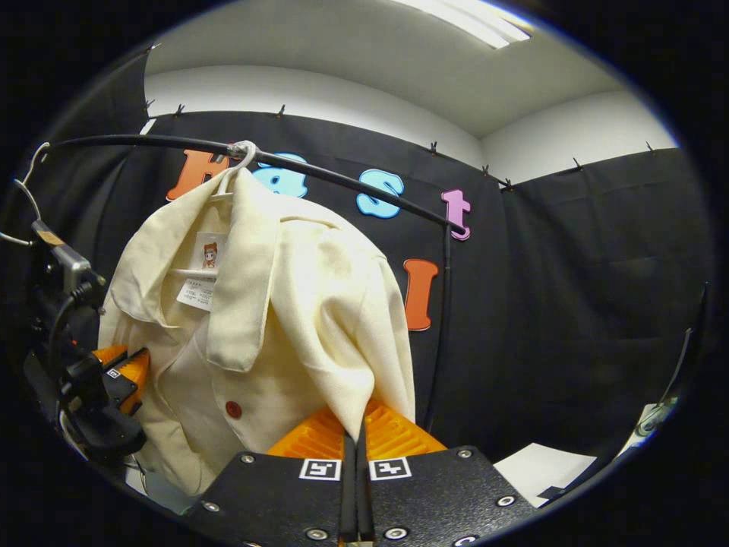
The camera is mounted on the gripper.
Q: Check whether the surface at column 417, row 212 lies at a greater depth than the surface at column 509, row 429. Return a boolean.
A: false
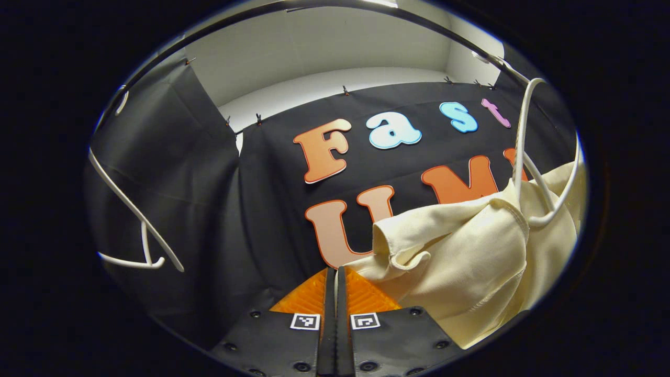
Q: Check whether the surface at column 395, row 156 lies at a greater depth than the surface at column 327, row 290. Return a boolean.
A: true
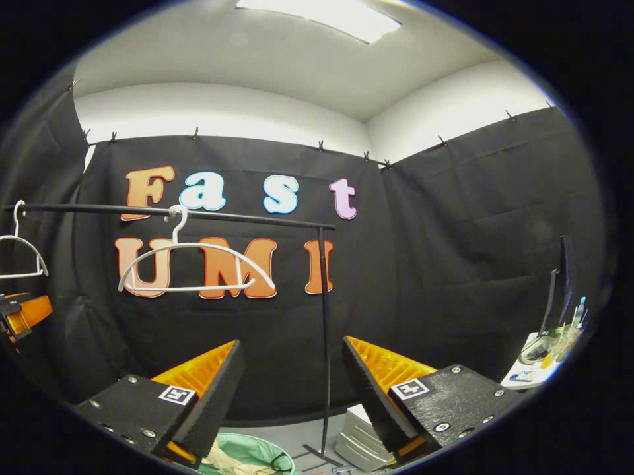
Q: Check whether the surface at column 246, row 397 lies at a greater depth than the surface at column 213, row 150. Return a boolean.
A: false
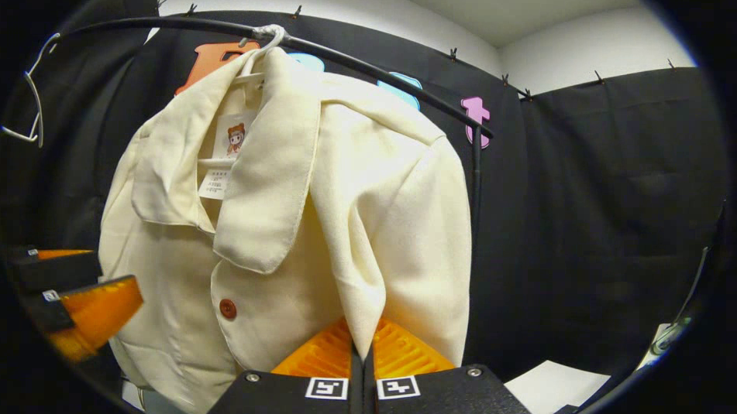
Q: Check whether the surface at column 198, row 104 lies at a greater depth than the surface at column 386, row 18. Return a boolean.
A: false
